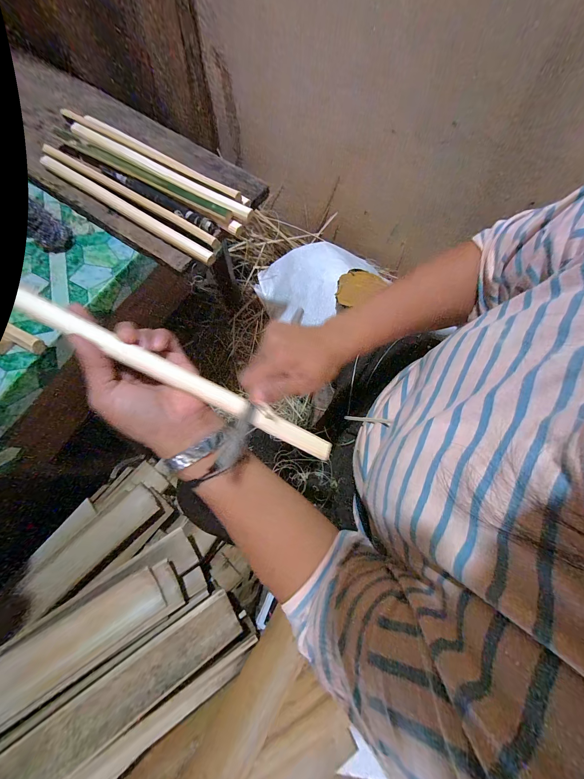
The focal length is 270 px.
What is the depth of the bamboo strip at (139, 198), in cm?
40.1
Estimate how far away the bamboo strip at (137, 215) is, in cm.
39.4
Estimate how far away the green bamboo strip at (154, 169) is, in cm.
40.1
